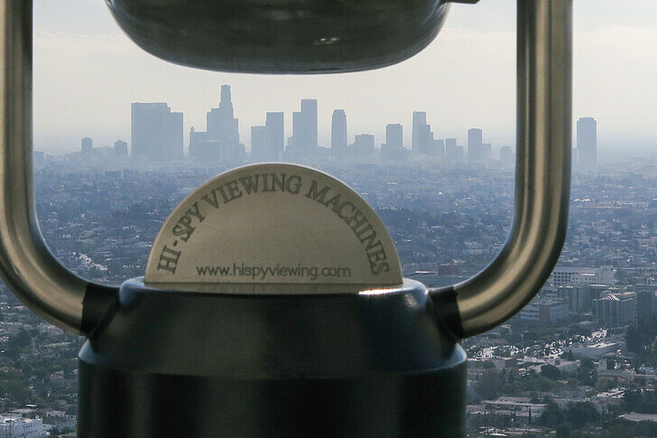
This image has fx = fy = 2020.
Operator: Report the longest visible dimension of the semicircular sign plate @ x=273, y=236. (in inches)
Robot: 7 inches
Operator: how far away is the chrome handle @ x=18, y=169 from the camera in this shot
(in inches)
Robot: 66 inches
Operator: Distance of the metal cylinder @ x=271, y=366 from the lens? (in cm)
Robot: 155 centimeters
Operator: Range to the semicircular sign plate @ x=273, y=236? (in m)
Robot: 1.63 meters
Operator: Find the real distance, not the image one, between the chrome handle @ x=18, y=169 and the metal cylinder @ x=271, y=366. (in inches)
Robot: 11 inches
